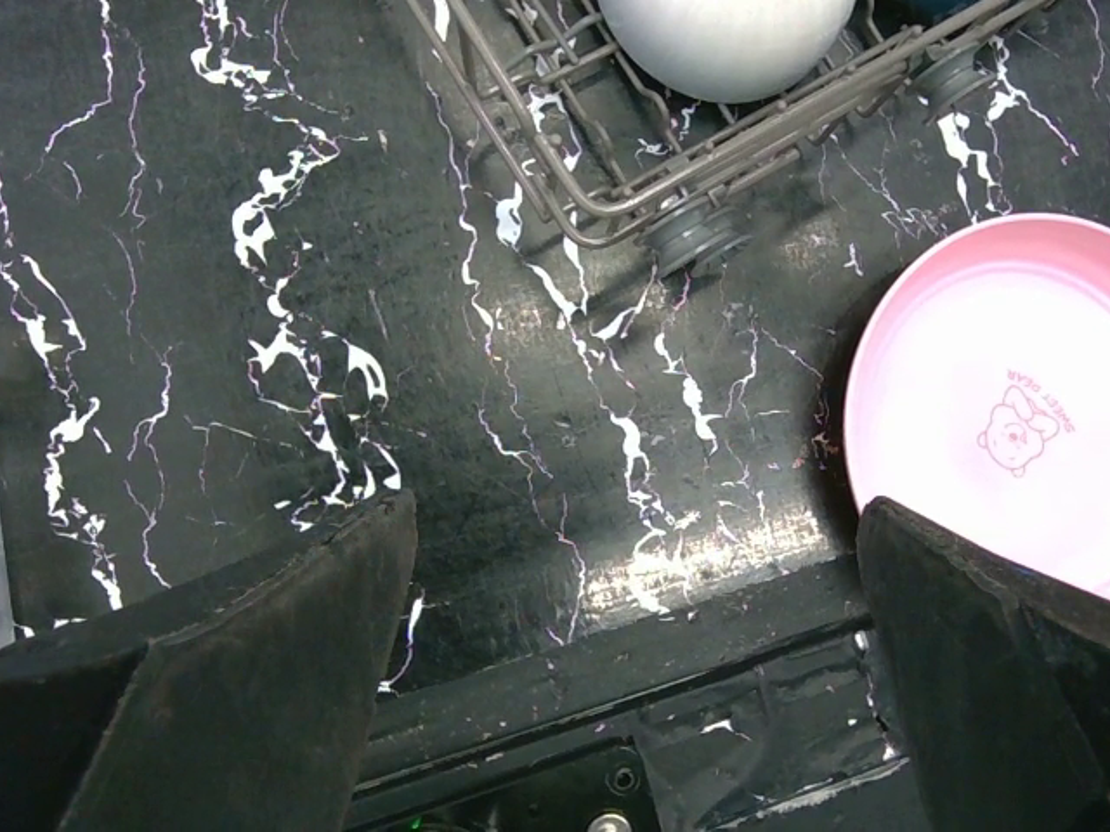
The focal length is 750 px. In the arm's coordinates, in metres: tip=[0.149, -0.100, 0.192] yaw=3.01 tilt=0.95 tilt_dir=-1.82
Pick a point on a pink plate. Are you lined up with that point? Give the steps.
Pink plate: at (1044, 415)
Going straight down, the gripper lands at: (571, 488)
Error right in the picture ≈ 0.227 m
Error up in the picture ≈ 0.034 m
Picture right, in the arm's axes = (cos(yaw), sin(yaw)) = (cos(3.01), sin(3.01)) = (-0.991, 0.131)
Picture up, in the arm's axes = (-sin(yaw), cos(yaw)) = (-0.131, -0.991)
Move = error right × picture right + error up × picture up = 0.227 × (-0.991, 0.131) + 0.034 × (-0.131, -0.991) = (-0.229, -0.004) m
Target = tip + move = (0.149, -0.100) + (-0.229, -0.004) = (-0.080, -0.104) m
Length of the move = √((-0.229)² + (-0.004)²) = 0.229 m
Lined up (within 0.02 m)? 0.229 ≥ 0.02, so no
